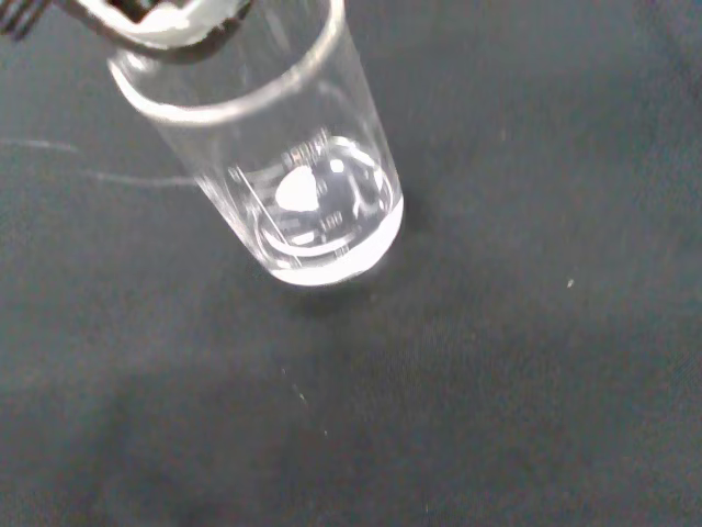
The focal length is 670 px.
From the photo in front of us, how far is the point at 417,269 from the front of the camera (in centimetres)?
24.0

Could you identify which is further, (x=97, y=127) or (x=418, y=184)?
(x=97, y=127)

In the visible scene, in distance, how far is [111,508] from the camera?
223 millimetres

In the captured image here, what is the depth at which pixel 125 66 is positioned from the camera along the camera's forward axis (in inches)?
8.34

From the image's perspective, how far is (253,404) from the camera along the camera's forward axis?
227 millimetres

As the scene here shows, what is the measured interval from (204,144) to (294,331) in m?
0.075

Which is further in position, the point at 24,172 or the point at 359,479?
the point at 24,172

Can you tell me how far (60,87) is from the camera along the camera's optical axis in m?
0.358

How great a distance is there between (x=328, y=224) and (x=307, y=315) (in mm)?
34

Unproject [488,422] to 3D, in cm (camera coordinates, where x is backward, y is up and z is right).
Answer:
(-20.4, -4.8, 4.1)

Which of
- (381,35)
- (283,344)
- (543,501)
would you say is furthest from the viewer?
(381,35)

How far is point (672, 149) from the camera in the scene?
0.238m

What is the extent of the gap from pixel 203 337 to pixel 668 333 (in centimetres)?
15.7

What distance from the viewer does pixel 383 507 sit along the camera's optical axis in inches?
7.85

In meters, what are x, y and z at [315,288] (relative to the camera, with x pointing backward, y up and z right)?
(-0.246, -0.009, -0.014)

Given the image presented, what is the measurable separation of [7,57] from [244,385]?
27.6cm

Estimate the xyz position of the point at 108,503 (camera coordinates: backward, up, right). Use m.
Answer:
(-0.224, -0.079, -0.081)

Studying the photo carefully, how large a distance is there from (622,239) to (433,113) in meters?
0.094

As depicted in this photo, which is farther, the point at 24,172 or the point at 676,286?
the point at 24,172

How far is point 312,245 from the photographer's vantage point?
0.236 m

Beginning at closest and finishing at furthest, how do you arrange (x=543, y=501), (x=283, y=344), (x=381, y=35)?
(x=543, y=501) < (x=283, y=344) < (x=381, y=35)

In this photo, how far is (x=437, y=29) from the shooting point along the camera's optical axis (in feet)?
0.997
